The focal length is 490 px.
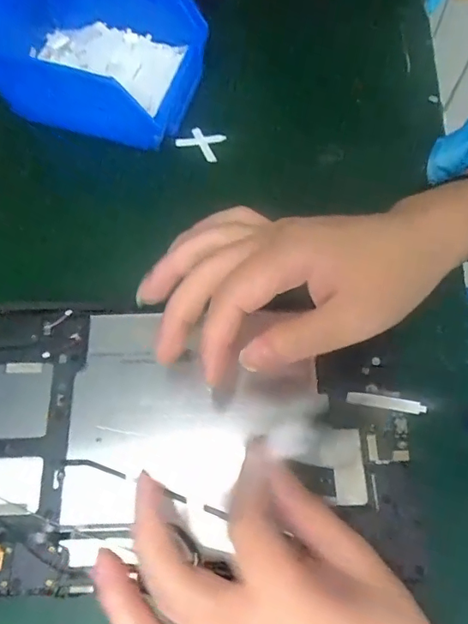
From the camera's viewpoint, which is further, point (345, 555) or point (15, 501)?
point (15, 501)

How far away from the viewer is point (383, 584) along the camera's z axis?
0.204 metres

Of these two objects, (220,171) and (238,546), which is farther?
(220,171)

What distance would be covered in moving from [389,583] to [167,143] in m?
0.313

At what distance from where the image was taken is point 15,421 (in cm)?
27.1

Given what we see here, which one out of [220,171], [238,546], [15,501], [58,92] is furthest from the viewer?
[220,171]

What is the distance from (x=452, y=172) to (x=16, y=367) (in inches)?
11.18

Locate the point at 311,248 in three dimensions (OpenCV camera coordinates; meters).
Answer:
(0.034, -0.028, 0.220)

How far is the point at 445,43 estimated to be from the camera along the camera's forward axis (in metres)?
1.099

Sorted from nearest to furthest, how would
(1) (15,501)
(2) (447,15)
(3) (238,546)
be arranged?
(3) (238,546) < (1) (15,501) < (2) (447,15)

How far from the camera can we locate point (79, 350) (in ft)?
0.938

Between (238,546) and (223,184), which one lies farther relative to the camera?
(223,184)

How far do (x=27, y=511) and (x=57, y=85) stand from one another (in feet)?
0.874

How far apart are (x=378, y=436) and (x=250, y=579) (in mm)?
118

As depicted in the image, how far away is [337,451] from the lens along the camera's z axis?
0.876 feet

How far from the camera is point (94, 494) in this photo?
10.16 inches

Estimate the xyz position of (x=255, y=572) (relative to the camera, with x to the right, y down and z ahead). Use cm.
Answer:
(0.8, 9.4, 17.9)

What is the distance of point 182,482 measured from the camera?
0.864 ft

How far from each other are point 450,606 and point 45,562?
199 millimetres

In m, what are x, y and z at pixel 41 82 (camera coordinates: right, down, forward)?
(-0.130, -0.156, 0.330)

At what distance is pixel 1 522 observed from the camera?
250mm

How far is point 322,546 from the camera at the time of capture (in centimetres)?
20.2
